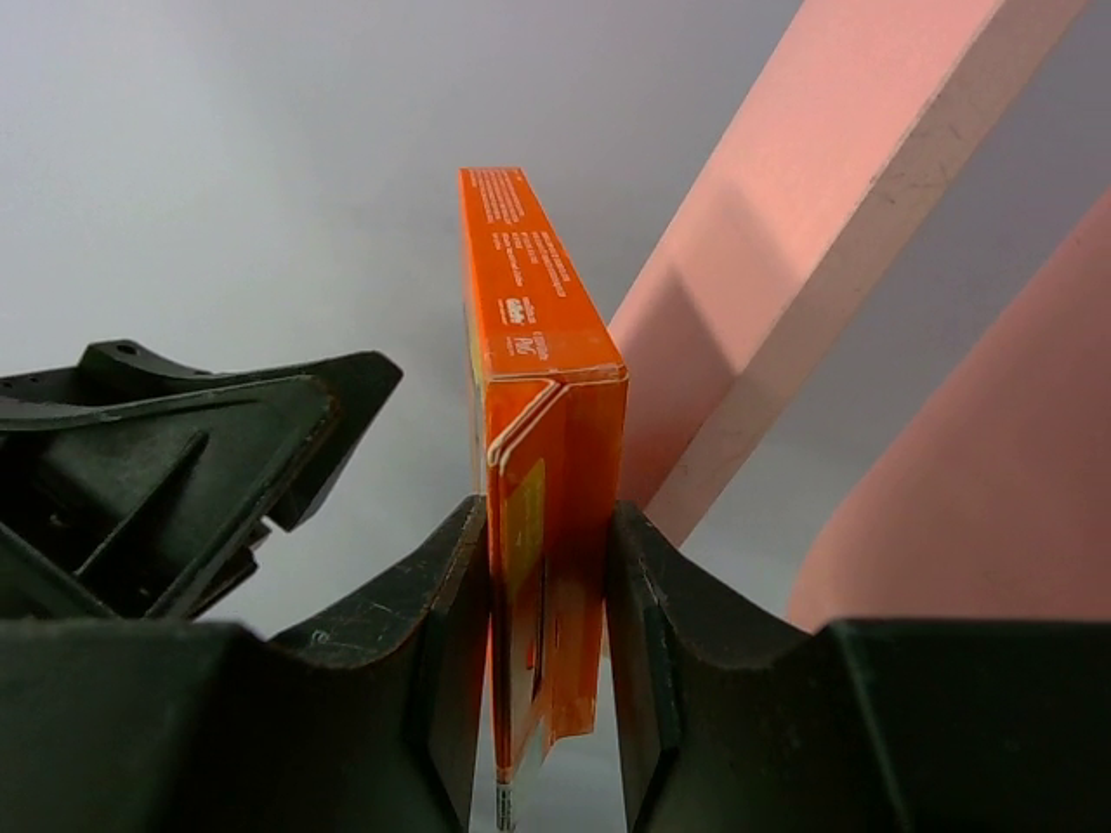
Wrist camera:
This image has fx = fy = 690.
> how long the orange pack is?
Approximately 0.145 m
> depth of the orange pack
Approximately 0.117 m
